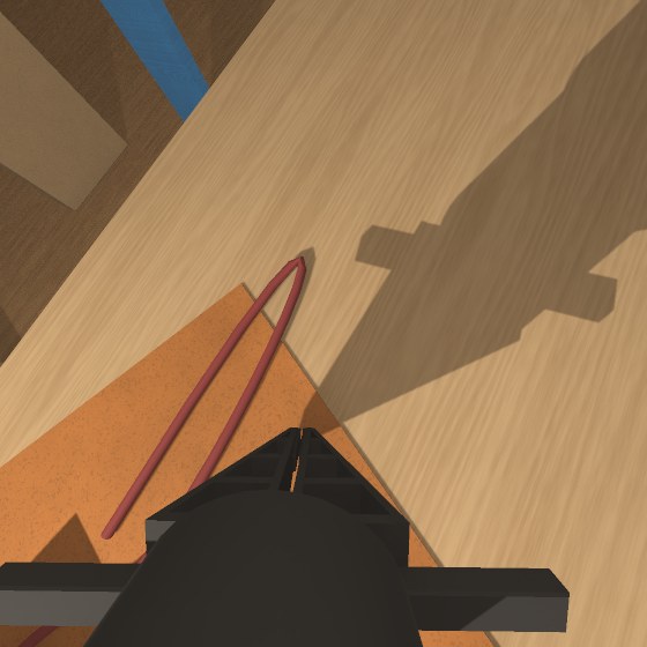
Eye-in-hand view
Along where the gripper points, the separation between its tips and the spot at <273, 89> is 104 mm.
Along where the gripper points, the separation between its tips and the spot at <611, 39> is 55 mm.
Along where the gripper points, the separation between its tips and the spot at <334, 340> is 19 mm.
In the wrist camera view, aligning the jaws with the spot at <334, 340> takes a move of 16 mm to the right and 42 mm up.
